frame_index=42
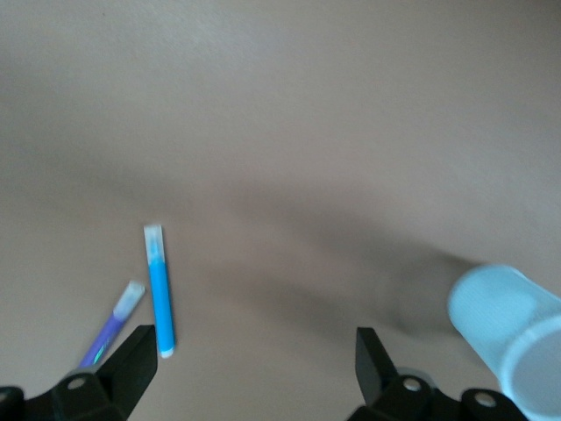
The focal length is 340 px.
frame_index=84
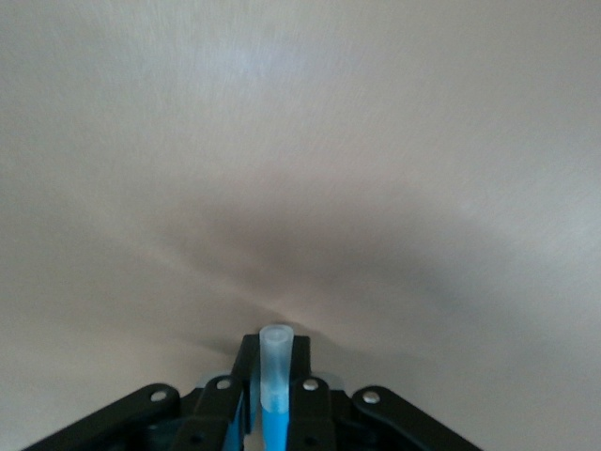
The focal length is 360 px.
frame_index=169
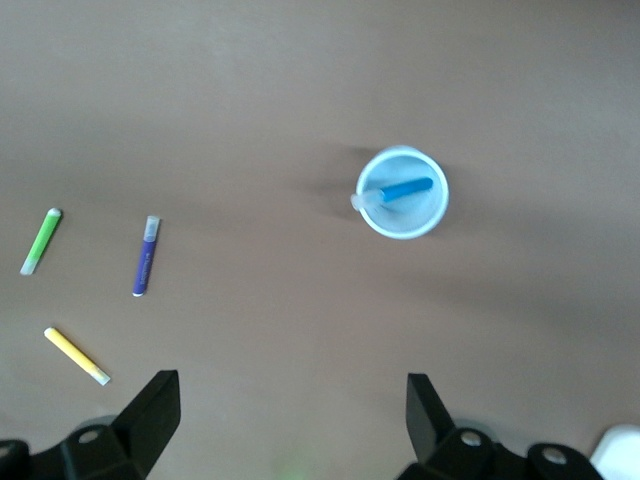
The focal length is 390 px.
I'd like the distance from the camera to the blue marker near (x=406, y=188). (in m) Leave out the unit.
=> 0.430
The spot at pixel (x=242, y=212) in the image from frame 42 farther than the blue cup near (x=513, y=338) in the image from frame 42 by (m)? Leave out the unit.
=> 0.068
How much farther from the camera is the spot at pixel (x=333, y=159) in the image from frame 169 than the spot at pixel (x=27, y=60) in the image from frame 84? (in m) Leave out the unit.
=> 0.338
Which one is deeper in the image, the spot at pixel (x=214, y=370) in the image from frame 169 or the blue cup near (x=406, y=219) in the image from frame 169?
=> spot at pixel (x=214, y=370) in the image from frame 169
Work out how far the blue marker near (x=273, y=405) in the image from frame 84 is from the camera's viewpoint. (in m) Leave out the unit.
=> 0.154
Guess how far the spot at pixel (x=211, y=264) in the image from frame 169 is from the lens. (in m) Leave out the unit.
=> 0.557
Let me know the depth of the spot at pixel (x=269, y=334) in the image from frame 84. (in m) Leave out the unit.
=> 0.153
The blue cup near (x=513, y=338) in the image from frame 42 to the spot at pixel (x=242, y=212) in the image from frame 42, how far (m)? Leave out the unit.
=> 0.231
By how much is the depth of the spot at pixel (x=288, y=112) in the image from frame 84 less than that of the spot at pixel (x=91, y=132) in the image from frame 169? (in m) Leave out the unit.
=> 0.376
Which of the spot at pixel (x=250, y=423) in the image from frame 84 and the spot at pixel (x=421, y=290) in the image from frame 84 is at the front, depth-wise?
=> spot at pixel (x=250, y=423) in the image from frame 84
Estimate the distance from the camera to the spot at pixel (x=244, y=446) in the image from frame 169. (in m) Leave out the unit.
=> 0.657
